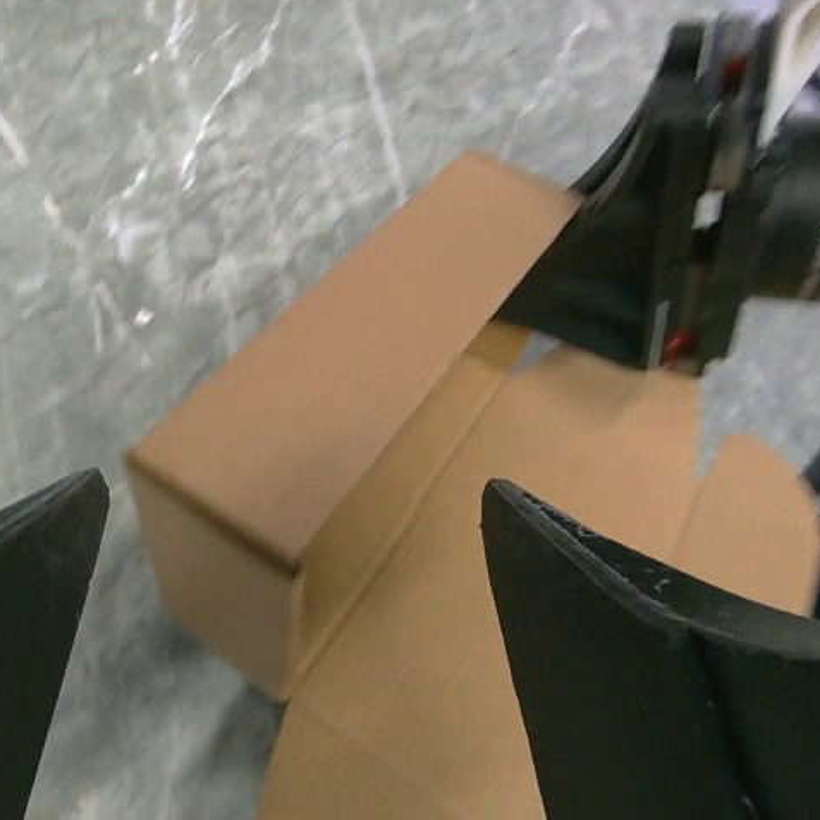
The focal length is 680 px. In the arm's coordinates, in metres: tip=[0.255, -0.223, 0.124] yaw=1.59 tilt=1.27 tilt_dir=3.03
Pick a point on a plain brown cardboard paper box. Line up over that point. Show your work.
Plain brown cardboard paper box: at (310, 485)
Where the gripper would land: (283, 495)
Error right in the image ≈ 0.006 m
Error up in the image ≈ 0.003 m
Image right, in the arm's axes = (cos(yaw), sin(yaw)) = (cos(1.59), sin(1.59)) = (-0.019, 1.000)
Image up, in the arm's axes = (-sin(yaw), cos(yaw)) = (-1.000, -0.019)
Move = error right * image right + error up * image up = 0.006 * (-0.019, 1.000) + 0.003 * (-1.000, -0.019) = (-0.003, 0.006) m
New position = tip + move = (0.255, -0.223) + (-0.003, 0.006) = (0.252, -0.217) m
Length of the move = sqrt((-0.003)^2 + 0.006^2) = 0.007 m
Already lined up (within 0.02 m)? 0.007 < 0.02, so yes
